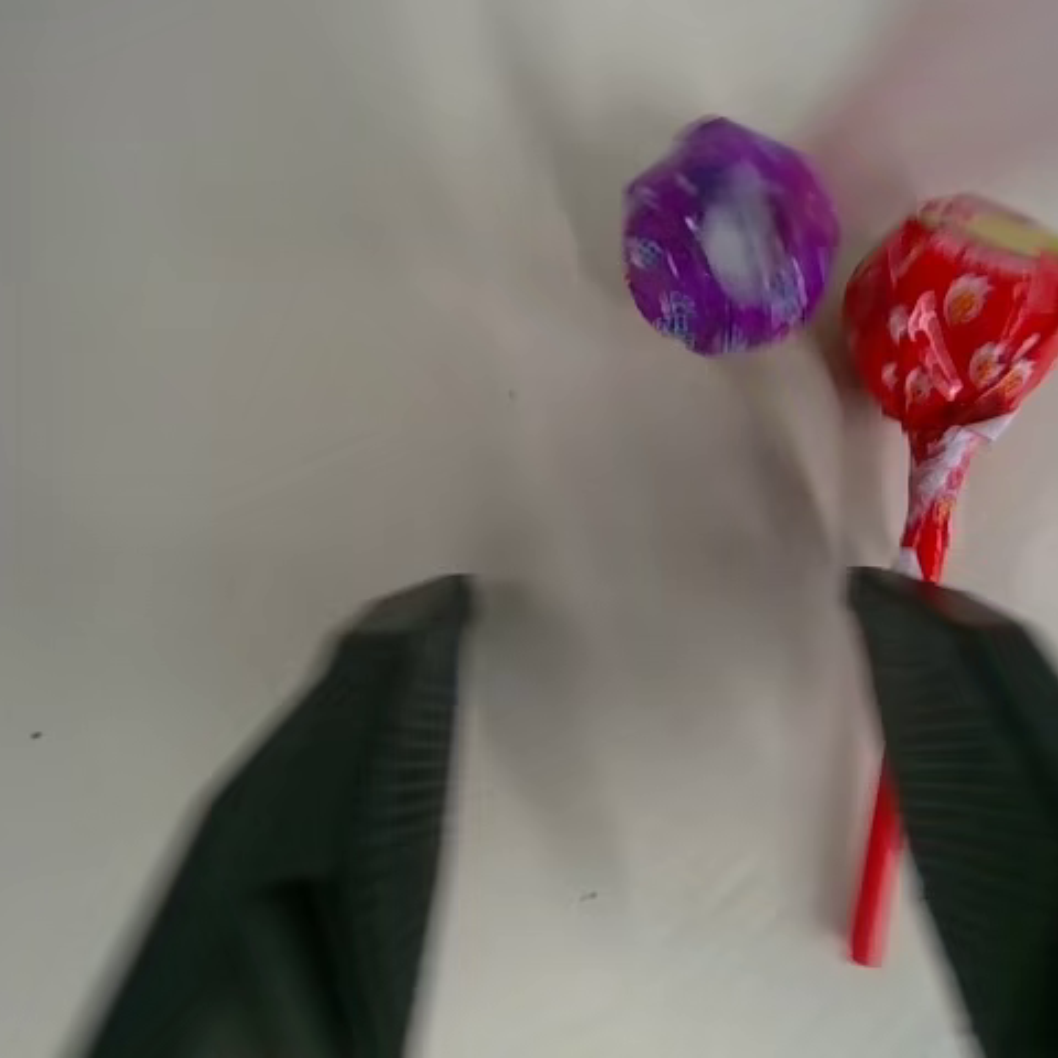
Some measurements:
| the purple lollipop at (730, 221) camera distance (cm) | 8.9 |
| the purple lollipop at (730, 221) span across (cm) | 2.4 |
